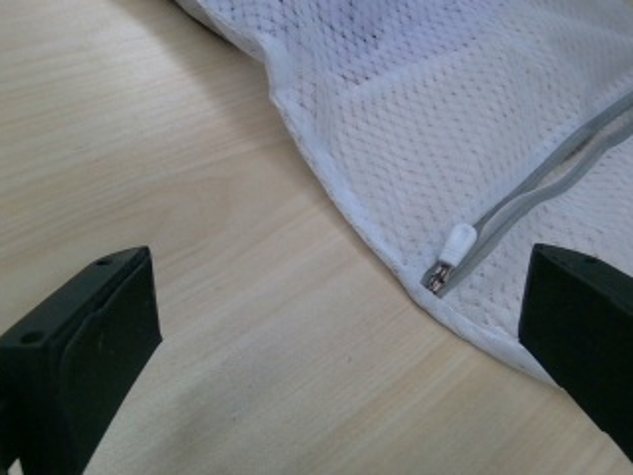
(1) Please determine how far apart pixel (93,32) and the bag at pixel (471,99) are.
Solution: Roughly 205mm in a straight line.
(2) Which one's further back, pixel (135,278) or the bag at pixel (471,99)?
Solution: The bag at pixel (471,99), it's more distant.
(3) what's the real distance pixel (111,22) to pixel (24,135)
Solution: 87mm or so.
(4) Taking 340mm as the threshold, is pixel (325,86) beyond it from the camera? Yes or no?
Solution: no
